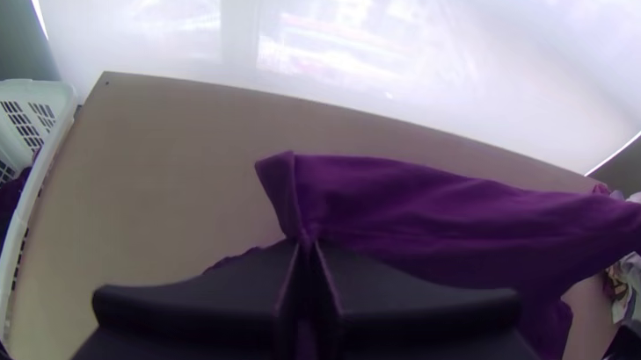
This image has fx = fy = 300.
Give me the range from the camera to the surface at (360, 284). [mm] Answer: ~59 mm
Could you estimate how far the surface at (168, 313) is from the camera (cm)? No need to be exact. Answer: ~4 cm
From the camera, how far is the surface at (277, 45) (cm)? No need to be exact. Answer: ~61 cm
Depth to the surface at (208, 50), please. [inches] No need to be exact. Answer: ~24 in
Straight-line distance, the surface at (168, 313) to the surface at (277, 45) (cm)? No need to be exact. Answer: ~65 cm
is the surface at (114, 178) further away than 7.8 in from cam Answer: yes
